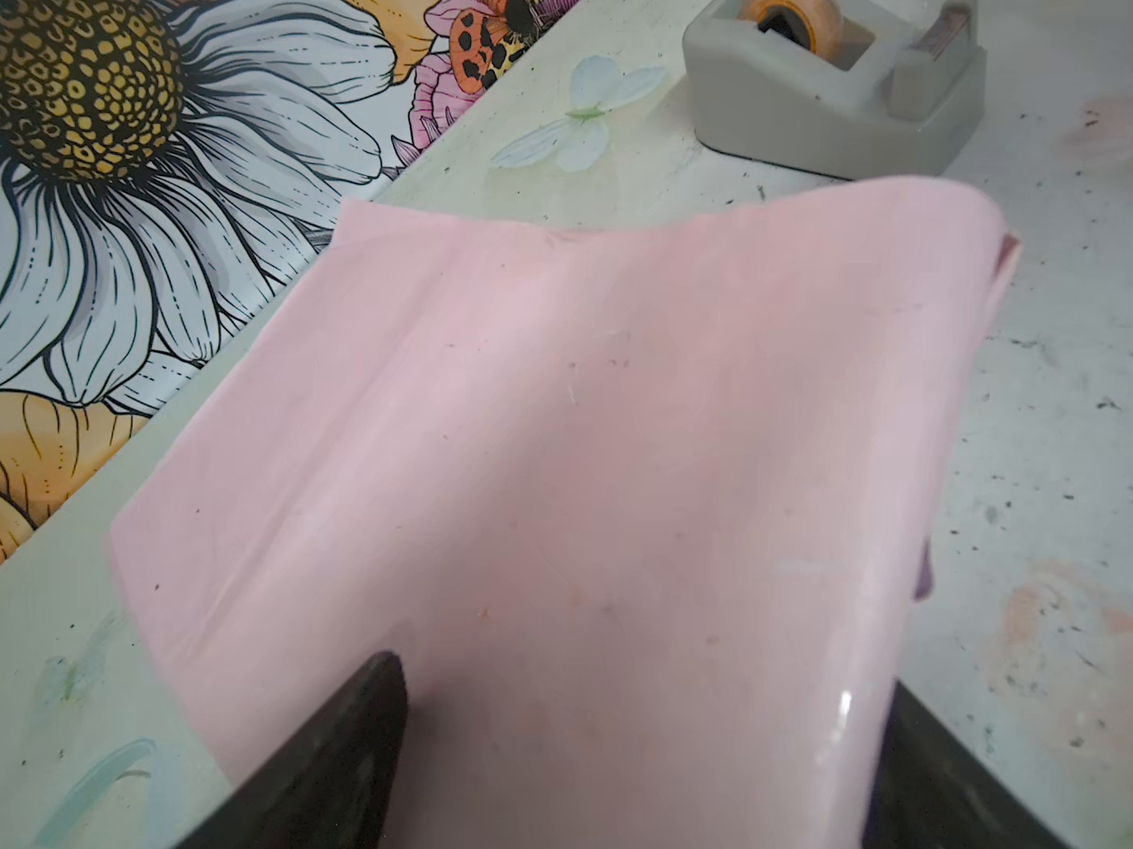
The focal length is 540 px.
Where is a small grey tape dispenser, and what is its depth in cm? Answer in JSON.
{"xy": [825, 89], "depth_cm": 20.7}
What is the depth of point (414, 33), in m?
0.390
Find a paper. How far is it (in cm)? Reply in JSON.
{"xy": [572, 466], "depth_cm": 10.5}
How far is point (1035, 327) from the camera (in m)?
0.166
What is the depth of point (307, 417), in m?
0.151
